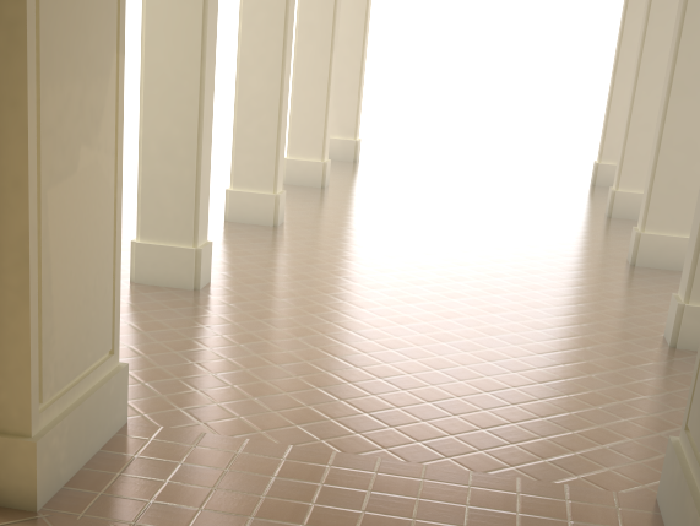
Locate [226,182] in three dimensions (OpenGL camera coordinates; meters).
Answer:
(-2.06, 1.33, -18.08)

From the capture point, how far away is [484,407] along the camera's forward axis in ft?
26.7

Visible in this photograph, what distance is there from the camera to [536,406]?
27.2ft

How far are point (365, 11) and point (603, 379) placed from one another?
1377cm

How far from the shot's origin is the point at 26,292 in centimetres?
554

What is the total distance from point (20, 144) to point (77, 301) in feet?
3.82

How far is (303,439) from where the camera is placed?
23.5 ft

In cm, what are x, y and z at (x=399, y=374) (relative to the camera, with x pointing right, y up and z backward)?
(40, -91, -876)

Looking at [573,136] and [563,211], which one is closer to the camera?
[563,211]

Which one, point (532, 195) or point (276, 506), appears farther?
point (532, 195)

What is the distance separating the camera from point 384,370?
8.82 meters

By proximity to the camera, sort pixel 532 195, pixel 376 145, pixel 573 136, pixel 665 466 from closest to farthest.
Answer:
pixel 665 466, pixel 532 195, pixel 376 145, pixel 573 136

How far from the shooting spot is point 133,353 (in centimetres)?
867

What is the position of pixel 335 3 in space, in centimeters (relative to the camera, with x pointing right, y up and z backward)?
(-26, 407, -1777)

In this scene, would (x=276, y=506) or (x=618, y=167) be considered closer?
(x=276, y=506)

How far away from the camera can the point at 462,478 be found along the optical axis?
677 centimetres

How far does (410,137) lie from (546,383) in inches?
754

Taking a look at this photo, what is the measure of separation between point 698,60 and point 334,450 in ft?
27.9

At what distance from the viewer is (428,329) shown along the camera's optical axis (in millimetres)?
10204

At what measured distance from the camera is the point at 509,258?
545 inches

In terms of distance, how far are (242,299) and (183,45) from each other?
2.46 metres

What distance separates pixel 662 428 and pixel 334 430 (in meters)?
2.53

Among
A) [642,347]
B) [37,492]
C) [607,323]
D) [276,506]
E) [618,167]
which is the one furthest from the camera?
[618,167]
